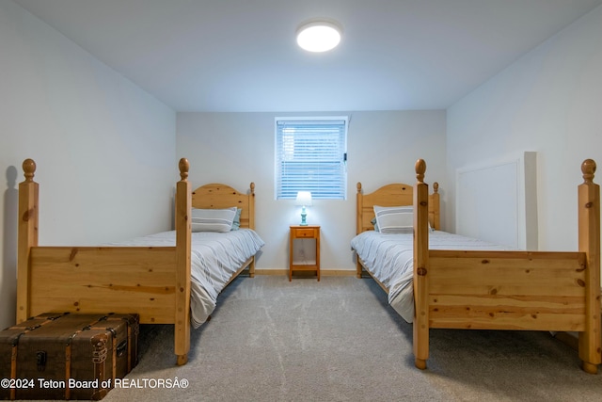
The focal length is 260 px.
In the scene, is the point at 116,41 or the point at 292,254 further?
the point at 292,254

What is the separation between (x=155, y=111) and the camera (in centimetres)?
300

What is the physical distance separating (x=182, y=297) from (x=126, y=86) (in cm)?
219

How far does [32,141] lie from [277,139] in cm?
236

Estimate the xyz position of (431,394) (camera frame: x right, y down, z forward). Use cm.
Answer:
(62, 92, 124)

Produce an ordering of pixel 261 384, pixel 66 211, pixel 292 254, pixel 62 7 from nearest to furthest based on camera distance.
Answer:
1. pixel 261 384
2. pixel 62 7
3. pixel 66 211
4. pixel 292 254

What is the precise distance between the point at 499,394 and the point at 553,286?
0.63 metres

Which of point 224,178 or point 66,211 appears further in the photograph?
point 224,178

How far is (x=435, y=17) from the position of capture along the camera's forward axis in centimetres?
164

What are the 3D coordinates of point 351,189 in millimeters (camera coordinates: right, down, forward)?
(649, -146, 3398)

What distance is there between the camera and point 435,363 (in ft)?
4.92

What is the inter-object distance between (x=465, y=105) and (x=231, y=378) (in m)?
3.36

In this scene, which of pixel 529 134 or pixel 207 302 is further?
pixel 529 134

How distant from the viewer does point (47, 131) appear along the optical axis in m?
1.75

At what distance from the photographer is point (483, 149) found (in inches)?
105

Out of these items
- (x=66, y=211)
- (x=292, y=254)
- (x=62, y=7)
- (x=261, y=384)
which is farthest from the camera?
(x=292, y=254)

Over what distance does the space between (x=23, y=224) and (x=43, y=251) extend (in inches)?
7.4

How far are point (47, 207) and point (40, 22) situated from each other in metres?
1.19

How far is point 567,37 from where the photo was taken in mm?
1764

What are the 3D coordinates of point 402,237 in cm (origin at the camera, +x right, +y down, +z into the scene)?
(98, 35, 254)

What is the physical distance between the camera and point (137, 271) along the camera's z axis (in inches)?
58.5

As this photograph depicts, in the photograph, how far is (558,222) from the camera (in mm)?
1842

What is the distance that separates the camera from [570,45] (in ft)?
5.74
